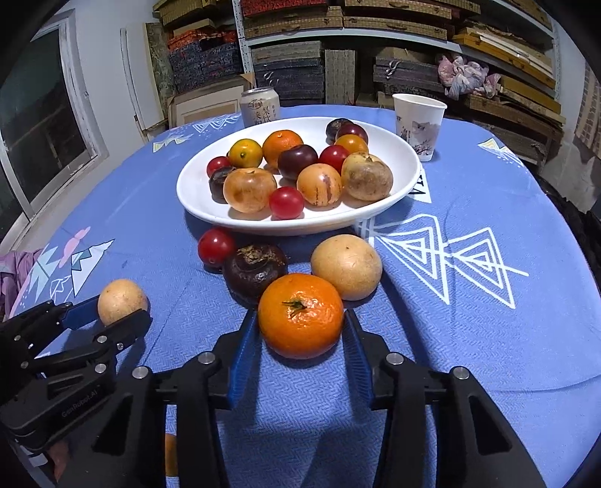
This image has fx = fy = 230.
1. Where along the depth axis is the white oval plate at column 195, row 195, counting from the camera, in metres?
0.20 m
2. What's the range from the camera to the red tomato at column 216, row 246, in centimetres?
15 cm
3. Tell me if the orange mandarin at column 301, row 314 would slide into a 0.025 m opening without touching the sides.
no
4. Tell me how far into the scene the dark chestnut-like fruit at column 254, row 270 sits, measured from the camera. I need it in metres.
0.14 m
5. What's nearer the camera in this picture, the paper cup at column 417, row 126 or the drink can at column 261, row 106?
the paper cup
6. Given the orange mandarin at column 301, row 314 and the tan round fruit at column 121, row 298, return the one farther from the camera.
the tan round fruit
